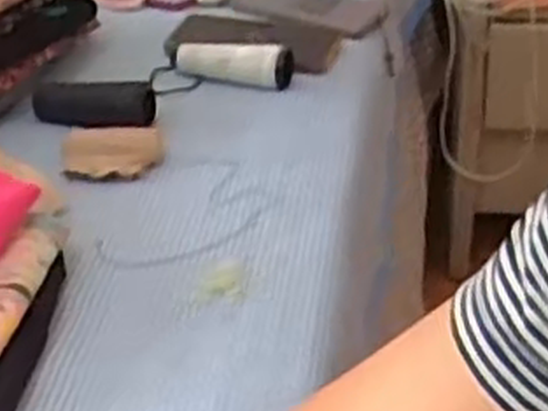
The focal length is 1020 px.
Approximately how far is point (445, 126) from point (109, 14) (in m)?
0.516

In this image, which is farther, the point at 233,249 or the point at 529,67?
the point at 529,67

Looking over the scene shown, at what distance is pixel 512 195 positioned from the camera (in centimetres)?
147.4

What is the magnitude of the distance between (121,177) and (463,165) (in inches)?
28.17

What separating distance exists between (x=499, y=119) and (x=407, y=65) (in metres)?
0.150

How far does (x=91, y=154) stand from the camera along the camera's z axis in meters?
0.792

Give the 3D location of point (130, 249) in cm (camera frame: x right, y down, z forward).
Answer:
(-10.1, 3.1, 71.2)

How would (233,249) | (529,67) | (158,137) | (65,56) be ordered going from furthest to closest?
(529,67) → (65,56) → (158,137) → (233,249)

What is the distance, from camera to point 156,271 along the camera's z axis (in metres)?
0.694

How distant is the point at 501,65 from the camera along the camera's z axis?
1.339 metres

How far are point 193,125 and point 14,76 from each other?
0.546ft

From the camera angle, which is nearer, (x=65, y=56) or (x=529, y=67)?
(x=65, y=56)

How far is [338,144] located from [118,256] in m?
0.261

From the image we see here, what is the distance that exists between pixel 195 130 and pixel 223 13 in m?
0.255

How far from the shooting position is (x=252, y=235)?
737 millimetres

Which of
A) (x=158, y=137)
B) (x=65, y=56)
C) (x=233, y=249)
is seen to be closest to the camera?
(x=233, y=249)

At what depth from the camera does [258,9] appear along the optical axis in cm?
106.3

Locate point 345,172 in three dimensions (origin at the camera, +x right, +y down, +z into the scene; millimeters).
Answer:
(59, -28, 849)

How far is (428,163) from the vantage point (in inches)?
54.26

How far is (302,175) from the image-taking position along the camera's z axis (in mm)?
819

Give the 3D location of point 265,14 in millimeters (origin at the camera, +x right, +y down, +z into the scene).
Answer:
(-9, -197, 1052)

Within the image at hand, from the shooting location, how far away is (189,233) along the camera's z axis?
0.733 metres
